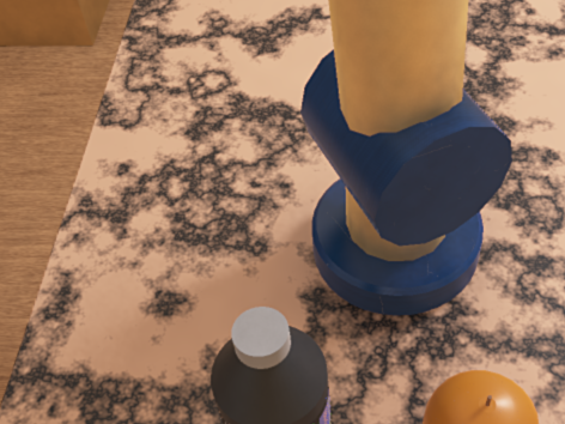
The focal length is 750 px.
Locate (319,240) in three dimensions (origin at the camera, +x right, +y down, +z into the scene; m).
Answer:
(0.028, 0.022, 0.576)

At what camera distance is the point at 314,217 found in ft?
1.949

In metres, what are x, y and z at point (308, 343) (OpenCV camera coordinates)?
(0.015, 0.074, 0.424)

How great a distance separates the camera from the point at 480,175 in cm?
48.4

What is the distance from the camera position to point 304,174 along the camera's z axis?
26.33 inches

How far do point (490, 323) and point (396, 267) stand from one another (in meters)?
0.083

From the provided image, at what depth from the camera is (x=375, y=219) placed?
1.539 feet

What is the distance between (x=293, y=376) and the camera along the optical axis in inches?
15.78

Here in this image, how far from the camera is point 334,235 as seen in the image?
0.578 meters

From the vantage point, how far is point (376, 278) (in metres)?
0.549

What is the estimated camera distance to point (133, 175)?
685 millimetres

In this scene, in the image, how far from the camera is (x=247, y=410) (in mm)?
403

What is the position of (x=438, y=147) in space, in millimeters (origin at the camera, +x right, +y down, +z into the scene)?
(93, -38, 445)
